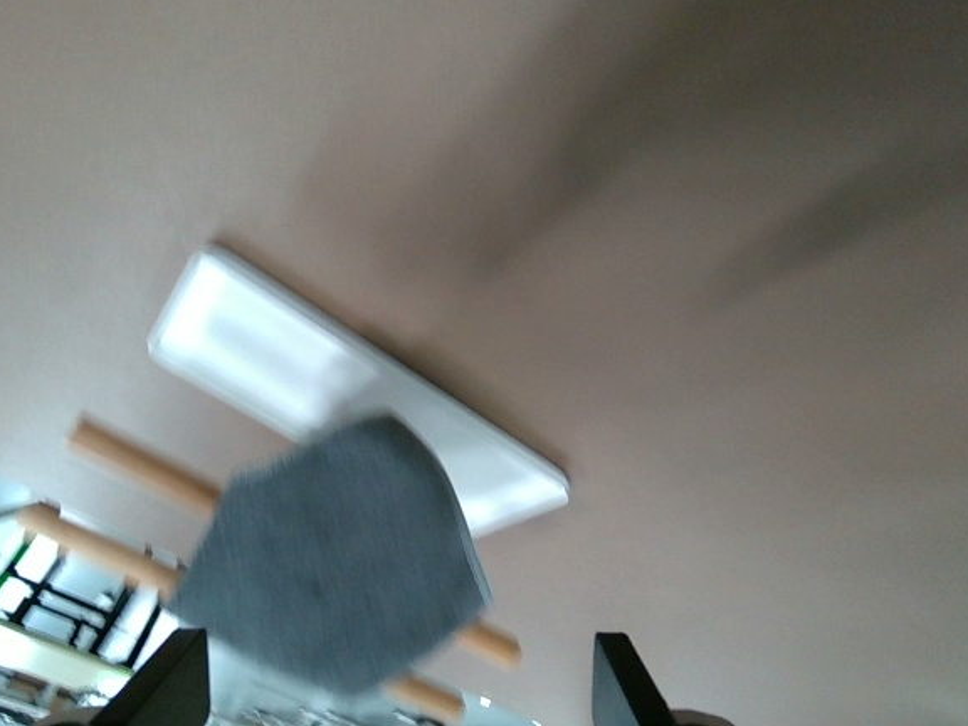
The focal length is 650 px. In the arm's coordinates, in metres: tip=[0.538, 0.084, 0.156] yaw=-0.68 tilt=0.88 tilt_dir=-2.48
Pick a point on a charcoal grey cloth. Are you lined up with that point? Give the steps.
Charcoal grey cloth: at (333, 567)
Spot straight below the gripper: (520, 236)
Gap right in the image ≈ -0.055 m
Gap up in the image ≈ -0.106 m
Image right, in the arm's axes = (cos(yaw), sin(yaw)) = (cos(-0.68), sin(-0.68)) = (0.778, -0.629)
Image up, in the arm's axes = (-sin(yaw), cos(yaw)) = (0.629, 0.778)
Move = gap right · image right + gap up · image up = -0.055 · (0.778, -0.629) + (-0.106) · (0.629, 0.778) = (-0.109, -0.048) m
New position = tip + move = (0.538, 0.084) + (-0.109, -0.048) = (0.429, 0.036) m
Length of the move = √((-0.109)² + (-0.048)²) = 0.119 m
Lined up (within 0.02 m)? 0.119 ≥ 0.02, so no
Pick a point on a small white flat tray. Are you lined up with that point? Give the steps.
Small white flat tray: at (358, 390)
Spot straight below the gripper: (520, 236)
Gap right in the image ≈ -0.079 m
Gap up in the image ≈ -0.117 m
Image right, in the arm's axes = (cos(yaw), sin(yaw)) = (cos(-0.68), sin(-0.68)) = (0.778, -0.629)
Image up, in the arm's axes = (-sin(yaw), cos(yaw)) = (0.629, 0.778)
Move = gap right · image right + gap up · image up = -0.079 · (0.778, -0.629) + (-0.117) · (0.629, 0.778) = (-0.135, -0.041) m
New position = tip + move = (0.538, 0.084) + (-0.135, -0.041) = (0.403, 0.043) m
Length of the move = √((-0.135)² + (-0.041)²) = 0.141 m
Lined up (within 0.02 m)? 0.141 ≥ 0.02, so no
